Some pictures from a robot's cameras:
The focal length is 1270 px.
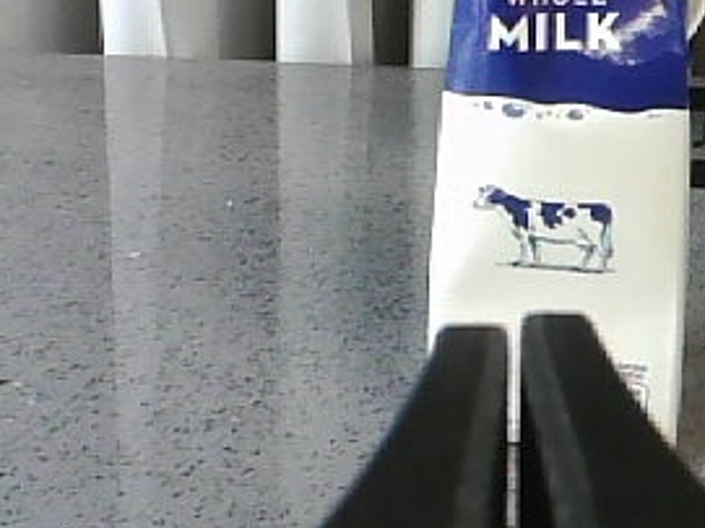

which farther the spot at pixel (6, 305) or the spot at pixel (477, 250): the spot at pixel (6, 305)
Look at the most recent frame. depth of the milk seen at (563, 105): 32.7 cm
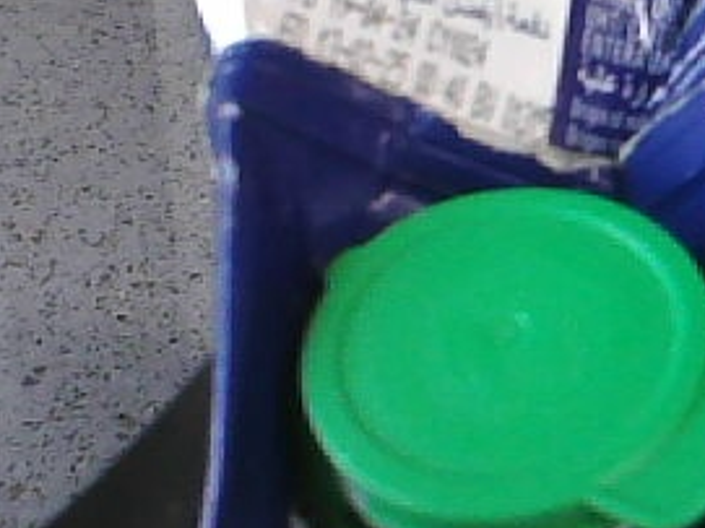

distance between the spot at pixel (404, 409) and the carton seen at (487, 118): 2.5 cm
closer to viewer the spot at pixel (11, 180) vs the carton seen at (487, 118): the carton seen at (487, 118)
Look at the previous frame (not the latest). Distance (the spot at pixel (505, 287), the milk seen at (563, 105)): 5.5 cm
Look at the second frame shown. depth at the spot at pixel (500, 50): 9.9 cm
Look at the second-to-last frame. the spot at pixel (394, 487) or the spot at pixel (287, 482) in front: the spot at pixel (394, 487)
